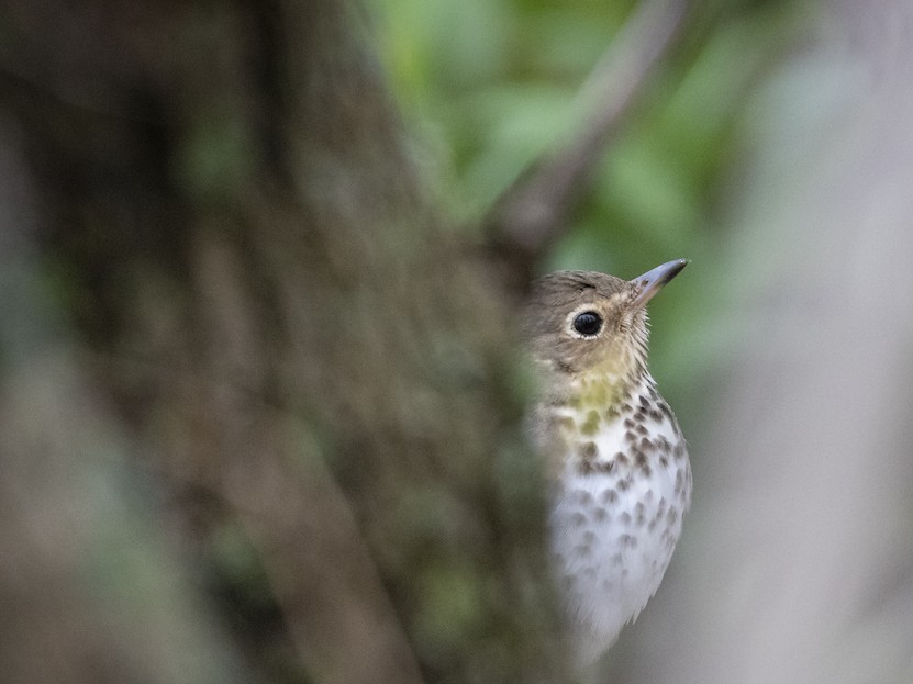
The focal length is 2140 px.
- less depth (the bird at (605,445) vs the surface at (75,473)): surface at (75,473)
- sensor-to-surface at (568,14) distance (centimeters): 68
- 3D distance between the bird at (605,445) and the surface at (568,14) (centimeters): 20
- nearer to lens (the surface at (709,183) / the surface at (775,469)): surface at (775,469)
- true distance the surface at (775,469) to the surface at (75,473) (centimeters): 11
